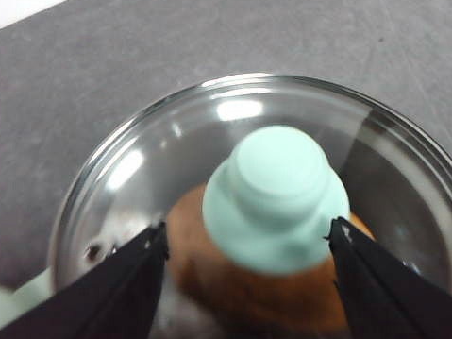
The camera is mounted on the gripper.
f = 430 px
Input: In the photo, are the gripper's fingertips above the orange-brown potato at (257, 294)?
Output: yes
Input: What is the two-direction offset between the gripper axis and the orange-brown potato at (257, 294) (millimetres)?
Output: right by 1 mm, down by 32 mm
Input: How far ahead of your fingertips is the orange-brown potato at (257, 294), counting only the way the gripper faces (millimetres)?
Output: 11 mm
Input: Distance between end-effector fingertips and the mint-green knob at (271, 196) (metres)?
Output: 0.011 m
